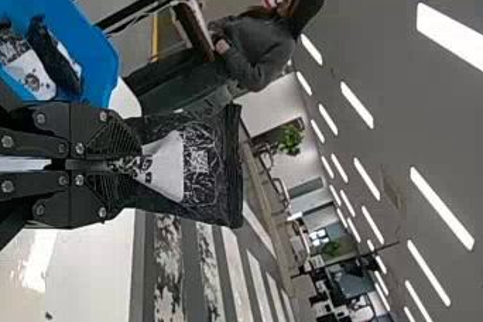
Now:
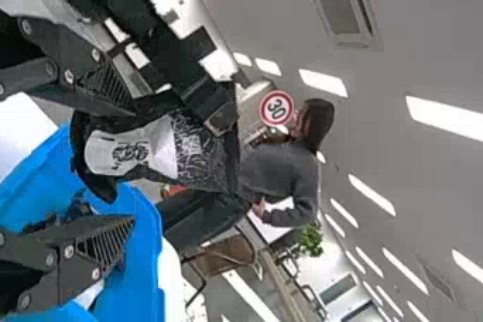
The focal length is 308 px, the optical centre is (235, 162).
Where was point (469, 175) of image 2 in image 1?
[450, 99]
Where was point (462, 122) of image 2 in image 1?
[462, 41]
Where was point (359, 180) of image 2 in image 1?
[348, 88]
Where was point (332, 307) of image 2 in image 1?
[297, 201]
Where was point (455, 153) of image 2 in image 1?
[445, 74]
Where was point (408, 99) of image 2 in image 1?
[419, 7]
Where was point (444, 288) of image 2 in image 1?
[394, 198]
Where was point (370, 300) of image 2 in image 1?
[332, 200]
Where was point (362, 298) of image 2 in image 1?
[325, 198]
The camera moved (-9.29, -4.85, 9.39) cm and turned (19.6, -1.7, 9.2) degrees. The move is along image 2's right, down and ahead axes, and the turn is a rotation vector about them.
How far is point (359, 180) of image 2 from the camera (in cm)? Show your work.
Match in image 1: (348, 88)
Lens distortion: small
Corrected for the turn = (348, 88) rotated by (-19.6, 1.7, -9.2) degrees = (350, 177)
Shift in x = 350 - 359 = -9 px, too small to triangulate
Depth ≈ 503.7 cm
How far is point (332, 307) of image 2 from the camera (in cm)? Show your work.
Match in image 1: (297, 201)
Lens distortion: small
Corrected for the turn = (297, 201) rotated by (-19.6, 1.7, -9.2) degrees = (329, 305)
Shift in x = 329 - 332 = -3 px, too small to triangulate
Depth ≈ 692.8 cm
